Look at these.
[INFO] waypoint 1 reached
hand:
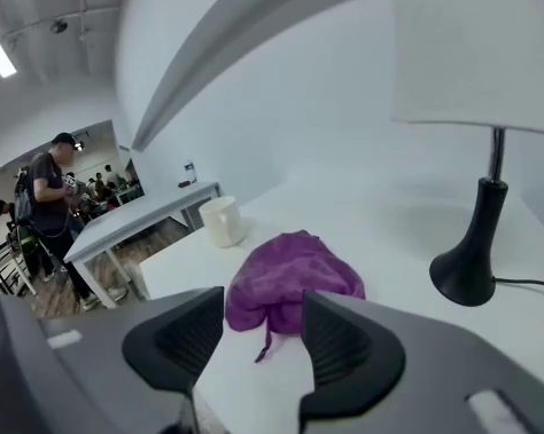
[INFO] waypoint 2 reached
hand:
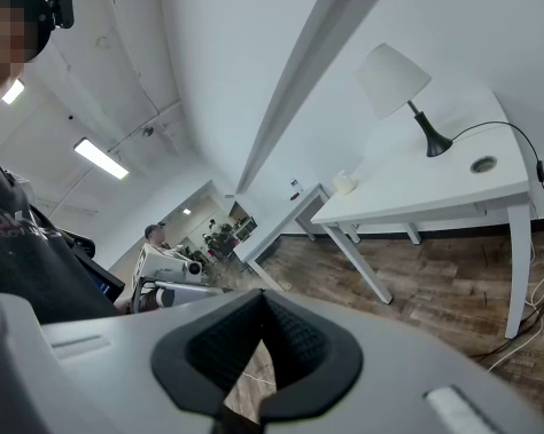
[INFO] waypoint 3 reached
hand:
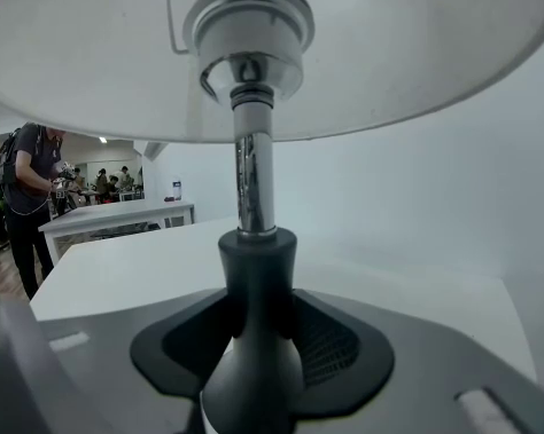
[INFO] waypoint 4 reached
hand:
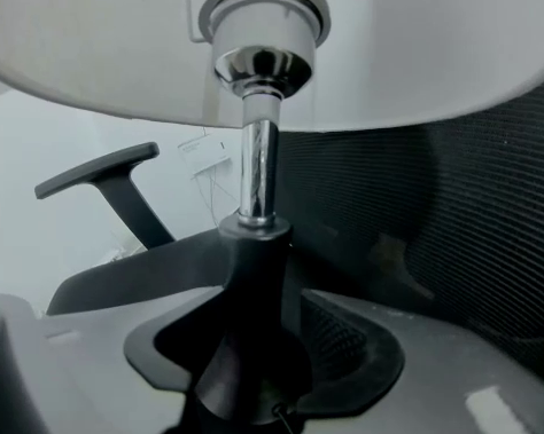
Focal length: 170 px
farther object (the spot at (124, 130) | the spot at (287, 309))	the spot at (124, 130)
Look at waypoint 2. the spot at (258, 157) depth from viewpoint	2093 millimetres
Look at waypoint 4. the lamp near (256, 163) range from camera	88 millimetres
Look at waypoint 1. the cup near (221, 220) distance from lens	321 millimetres
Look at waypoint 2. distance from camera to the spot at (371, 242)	1497 millimetres
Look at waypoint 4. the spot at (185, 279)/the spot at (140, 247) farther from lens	the spot at (140, 247)
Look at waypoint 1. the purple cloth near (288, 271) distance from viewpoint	225 millimetres
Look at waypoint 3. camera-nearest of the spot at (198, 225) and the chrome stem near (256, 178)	the chrome stem near (256, 178)
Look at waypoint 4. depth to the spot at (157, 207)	816 millimetres
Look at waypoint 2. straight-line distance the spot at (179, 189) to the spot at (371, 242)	3564 millimetres
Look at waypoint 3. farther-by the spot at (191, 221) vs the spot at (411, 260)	871 millimetres
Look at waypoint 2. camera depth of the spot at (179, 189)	3389 millimetres
